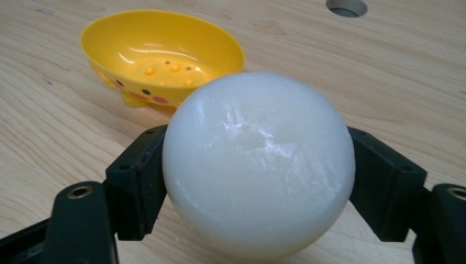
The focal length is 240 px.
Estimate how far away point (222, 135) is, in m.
0.073
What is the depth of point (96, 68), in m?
0.165
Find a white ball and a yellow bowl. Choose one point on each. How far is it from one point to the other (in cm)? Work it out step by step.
White ball: pixel (258, 165), depth ≈ 6.9 cm
Yellow bowl: pixel (159, 57), depth ≈ 20.1 cm
Gap across the image ≈ 10.0 cm
Depth gap = 20.1 - 6.9 = 13.2 cm
Distance = sqrt(gap across the image^2 + depth gap^2) = sqrt(10.0^2 + 13.2^2) = 16.6 cm
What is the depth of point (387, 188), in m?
0.070
